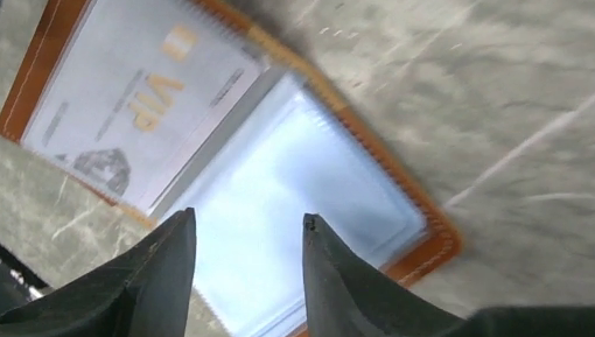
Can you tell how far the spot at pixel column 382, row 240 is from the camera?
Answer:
16.6 cm.
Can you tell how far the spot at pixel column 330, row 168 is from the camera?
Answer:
16.8 cm.
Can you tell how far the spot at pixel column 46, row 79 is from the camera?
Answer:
17.7 cm.
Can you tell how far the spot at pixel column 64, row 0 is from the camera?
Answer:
15.9 cm.
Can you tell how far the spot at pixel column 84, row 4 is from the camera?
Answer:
15.8 cm.
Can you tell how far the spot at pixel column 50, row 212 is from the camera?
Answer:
25.5 cm.
